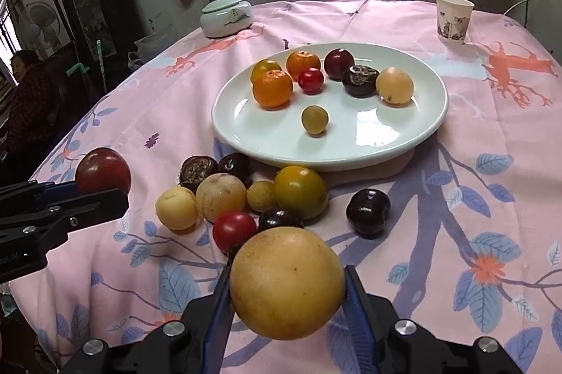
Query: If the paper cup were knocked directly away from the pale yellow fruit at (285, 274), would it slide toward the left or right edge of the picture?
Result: right
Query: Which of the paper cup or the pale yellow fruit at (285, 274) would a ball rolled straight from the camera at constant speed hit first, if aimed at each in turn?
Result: the pale yellow fruit
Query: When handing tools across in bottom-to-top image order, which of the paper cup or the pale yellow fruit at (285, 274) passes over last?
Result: the paper cup
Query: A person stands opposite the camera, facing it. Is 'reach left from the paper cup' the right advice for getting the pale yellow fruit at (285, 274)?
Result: no
